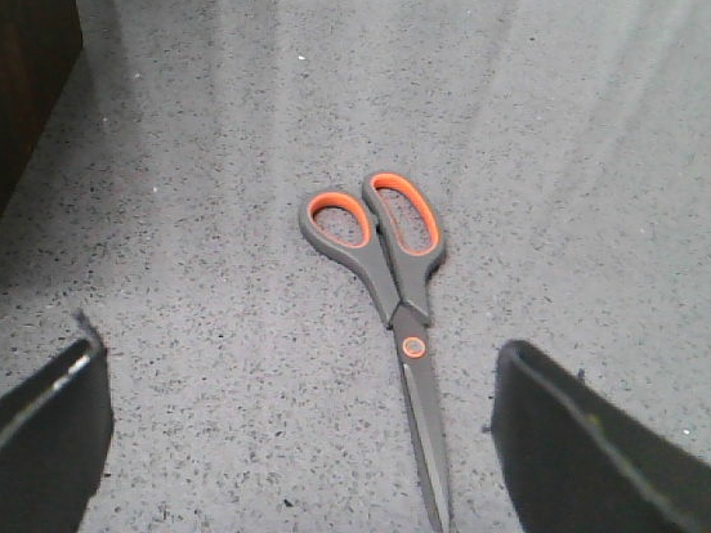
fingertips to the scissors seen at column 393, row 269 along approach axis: 20.1 cm.
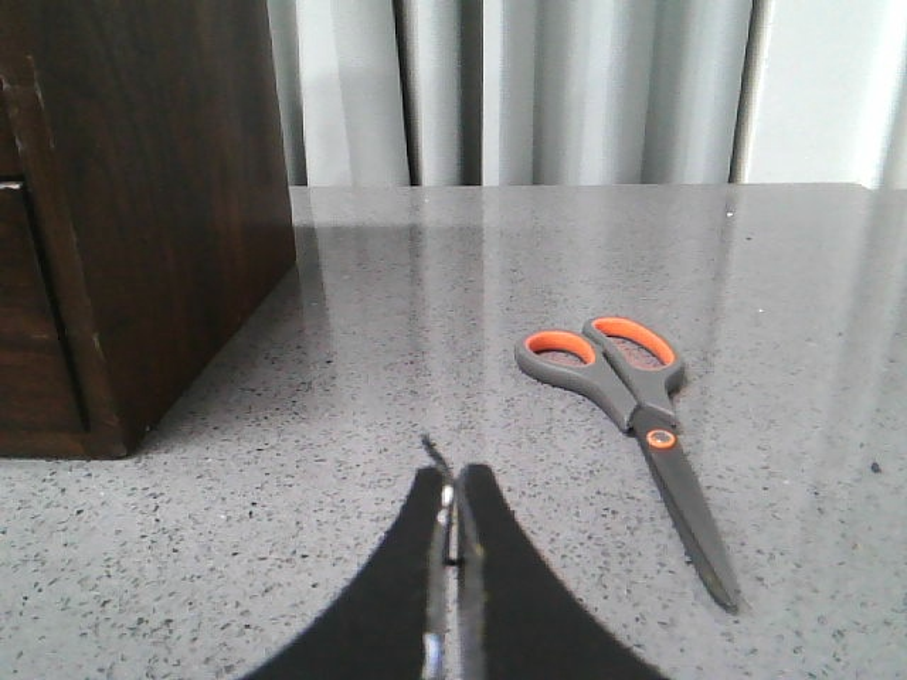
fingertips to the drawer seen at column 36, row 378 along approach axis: 14.8 cm.
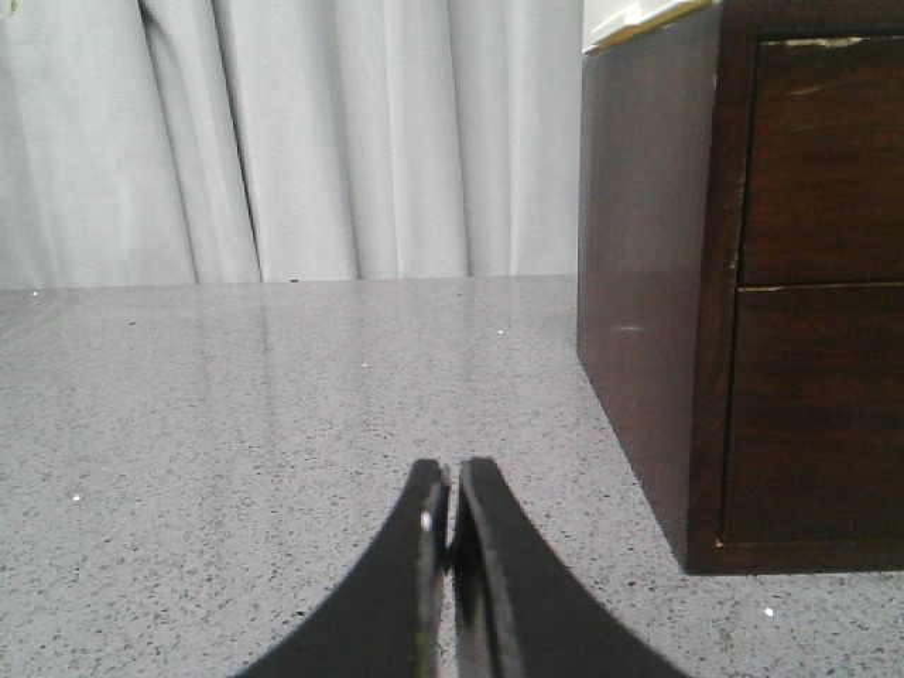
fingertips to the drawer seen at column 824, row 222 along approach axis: 12.7 cm.
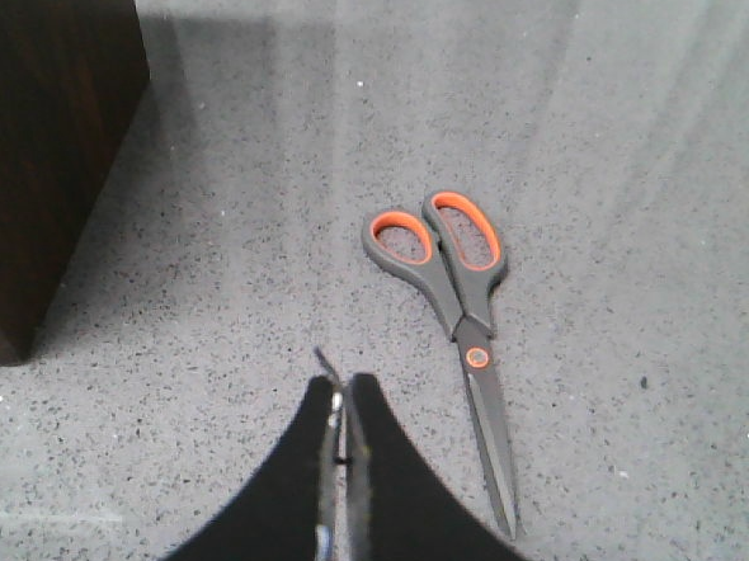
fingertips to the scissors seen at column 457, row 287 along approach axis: 20.5 cm.
